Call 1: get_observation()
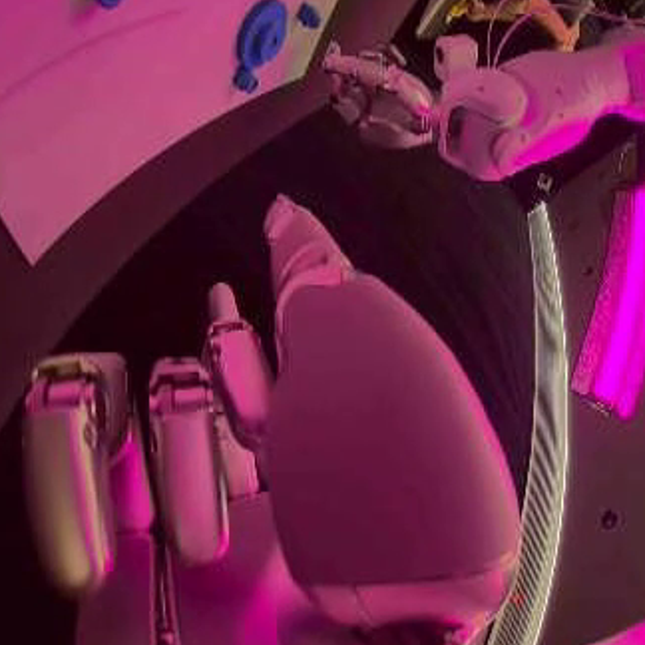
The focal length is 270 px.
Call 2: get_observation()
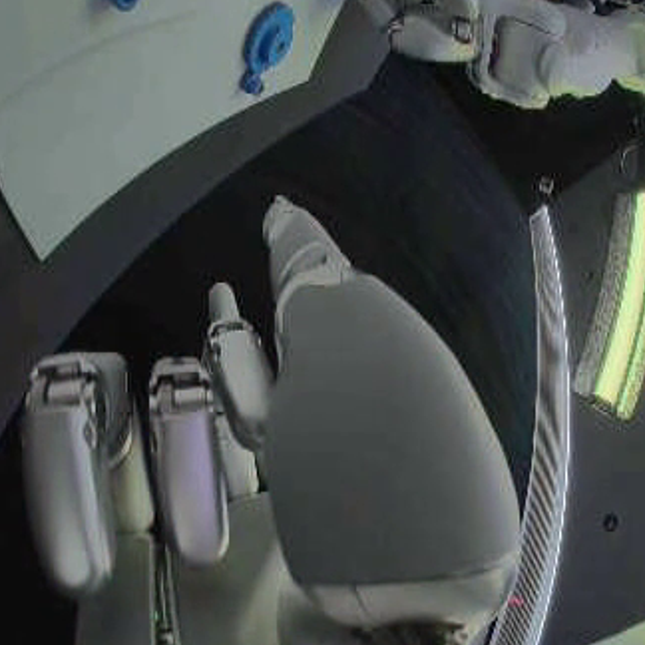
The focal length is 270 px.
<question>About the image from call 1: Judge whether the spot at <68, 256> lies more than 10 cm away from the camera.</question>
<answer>Yes.</answer>
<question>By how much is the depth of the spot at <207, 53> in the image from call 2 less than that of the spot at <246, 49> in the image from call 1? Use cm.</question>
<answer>2.5</answer>
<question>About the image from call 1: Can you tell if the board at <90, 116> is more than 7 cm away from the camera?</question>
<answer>Yes.</answer>
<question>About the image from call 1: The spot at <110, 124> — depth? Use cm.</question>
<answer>12.9</answer>
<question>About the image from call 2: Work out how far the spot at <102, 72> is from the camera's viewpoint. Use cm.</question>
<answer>9.5</answer>
